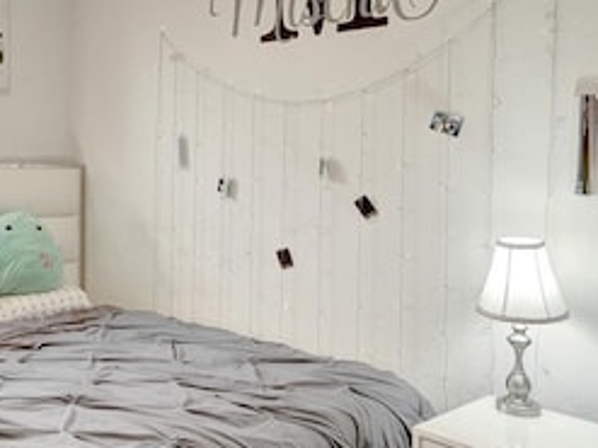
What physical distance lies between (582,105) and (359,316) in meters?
1.08

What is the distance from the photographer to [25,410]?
6.38 feet

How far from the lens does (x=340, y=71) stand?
2.90 m

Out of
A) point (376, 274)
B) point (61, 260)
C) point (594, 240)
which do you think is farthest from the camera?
point (61, 260)

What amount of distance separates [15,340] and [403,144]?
1.62m

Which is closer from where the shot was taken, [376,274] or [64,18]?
[376,274]

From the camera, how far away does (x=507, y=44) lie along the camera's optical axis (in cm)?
252

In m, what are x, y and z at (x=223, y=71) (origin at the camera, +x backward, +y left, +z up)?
(-3.23, 0.35, 0.70)

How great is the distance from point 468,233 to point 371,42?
31.5 inches

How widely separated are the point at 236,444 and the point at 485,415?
0.81m

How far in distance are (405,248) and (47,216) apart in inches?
75.1

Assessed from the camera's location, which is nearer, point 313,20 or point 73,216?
point 313,20

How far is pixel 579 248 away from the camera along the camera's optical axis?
243cm

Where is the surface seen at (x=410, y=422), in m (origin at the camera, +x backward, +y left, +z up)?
(-2.40, -0.32, -0.61)

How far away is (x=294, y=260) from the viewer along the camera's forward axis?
307cm

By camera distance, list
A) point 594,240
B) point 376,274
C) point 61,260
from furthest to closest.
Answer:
point 61,260, point 376,274, point 594,240

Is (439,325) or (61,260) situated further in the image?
(61,260)

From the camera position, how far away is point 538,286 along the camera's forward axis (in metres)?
2.27

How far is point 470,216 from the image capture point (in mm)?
2626

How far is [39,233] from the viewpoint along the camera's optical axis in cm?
327

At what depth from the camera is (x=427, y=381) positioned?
2.74 m

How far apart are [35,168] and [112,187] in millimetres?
424

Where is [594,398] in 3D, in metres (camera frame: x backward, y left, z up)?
(-2.43, -0.85, -0.51)
